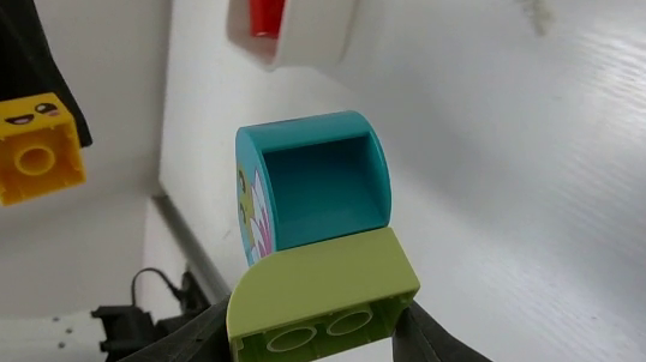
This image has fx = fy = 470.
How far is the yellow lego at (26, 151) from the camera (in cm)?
18.0
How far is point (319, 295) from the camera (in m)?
0.110
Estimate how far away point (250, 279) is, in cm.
11.1
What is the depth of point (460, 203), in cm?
28.8
